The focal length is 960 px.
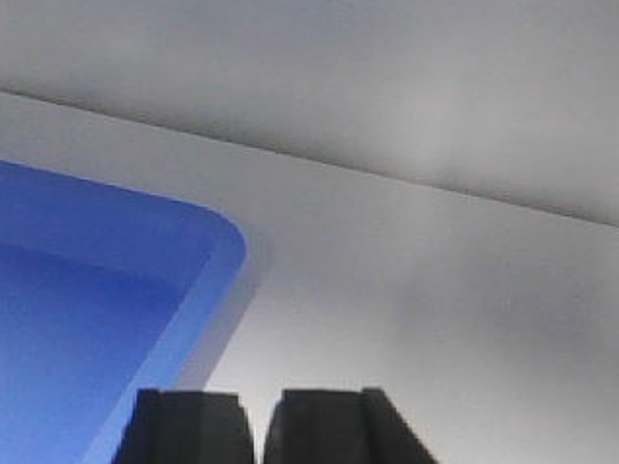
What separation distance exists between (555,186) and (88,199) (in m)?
0.250

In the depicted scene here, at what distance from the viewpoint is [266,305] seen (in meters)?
0.426

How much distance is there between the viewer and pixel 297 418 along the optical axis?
0.111 m

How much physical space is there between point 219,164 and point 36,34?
0.478 ft

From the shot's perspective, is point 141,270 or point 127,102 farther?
point 127,102

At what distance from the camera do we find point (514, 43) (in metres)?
0.498

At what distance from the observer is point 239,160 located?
54.2cm

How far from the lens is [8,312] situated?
394 millimetres

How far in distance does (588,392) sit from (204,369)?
0.155 m

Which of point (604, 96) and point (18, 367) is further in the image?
point (604, 96)

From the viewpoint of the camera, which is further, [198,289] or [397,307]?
[397,307]

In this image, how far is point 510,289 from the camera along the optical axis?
46.0 cm

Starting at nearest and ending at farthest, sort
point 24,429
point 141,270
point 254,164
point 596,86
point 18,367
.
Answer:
point 24,429
point 18,367
point 141,270
point 596,86
point 254,164

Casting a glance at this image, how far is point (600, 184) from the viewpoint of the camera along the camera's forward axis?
52.1 centimetres

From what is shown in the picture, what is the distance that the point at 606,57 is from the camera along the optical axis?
48.8 cm

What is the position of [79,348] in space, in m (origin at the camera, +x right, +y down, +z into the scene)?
(-0.090, 0.046, 0.380)

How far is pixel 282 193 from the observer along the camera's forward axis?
0.514 meters

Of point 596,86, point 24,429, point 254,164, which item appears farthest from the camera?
point 254,164

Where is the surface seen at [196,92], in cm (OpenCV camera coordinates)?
(-6.6, -8.1, 56.2)

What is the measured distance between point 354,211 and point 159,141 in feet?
0.415

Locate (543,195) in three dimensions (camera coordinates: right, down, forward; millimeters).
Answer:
(126, -19, 532)

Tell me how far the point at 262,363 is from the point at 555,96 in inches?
8.71

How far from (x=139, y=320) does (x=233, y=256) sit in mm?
47
